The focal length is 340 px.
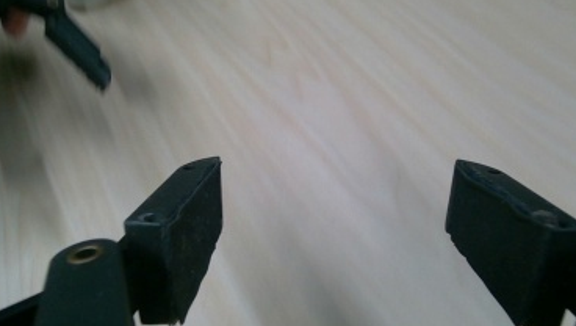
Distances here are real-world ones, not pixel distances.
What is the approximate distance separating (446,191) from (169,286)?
169 mm

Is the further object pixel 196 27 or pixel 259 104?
pixel 196 27

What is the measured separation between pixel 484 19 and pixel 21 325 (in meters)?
0.336

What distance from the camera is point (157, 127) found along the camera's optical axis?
22.1cm

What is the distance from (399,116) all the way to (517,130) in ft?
0.251

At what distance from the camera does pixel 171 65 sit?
25.1 centimetres

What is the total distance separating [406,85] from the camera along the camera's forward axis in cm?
23.6

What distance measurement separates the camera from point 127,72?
0.247 metres

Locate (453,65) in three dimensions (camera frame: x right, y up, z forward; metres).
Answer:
(0.123, 0.073, 0.247)

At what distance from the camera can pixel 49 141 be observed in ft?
0.712

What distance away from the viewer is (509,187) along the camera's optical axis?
0.077 meters

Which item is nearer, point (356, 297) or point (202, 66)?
point (356, 297)

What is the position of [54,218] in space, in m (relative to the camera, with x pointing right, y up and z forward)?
(-0.127, -0.030, 0.190)

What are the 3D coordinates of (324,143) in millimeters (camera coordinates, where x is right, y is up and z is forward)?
(23, 12, 212)

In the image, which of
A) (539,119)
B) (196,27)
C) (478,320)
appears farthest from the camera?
(196,27)

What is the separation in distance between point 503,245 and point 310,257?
4.41 inches

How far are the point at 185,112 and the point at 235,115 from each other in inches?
1.32

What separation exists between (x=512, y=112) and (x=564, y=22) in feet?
0.414

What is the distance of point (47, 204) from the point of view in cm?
19.4

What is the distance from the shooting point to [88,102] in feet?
0.766

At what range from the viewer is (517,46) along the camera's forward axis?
25.7 cm

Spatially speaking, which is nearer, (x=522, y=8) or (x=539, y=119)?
(x=539, y=119)

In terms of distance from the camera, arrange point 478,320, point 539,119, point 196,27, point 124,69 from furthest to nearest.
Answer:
point 196,27 > point 124,69 > point 539,119 > point 478,320
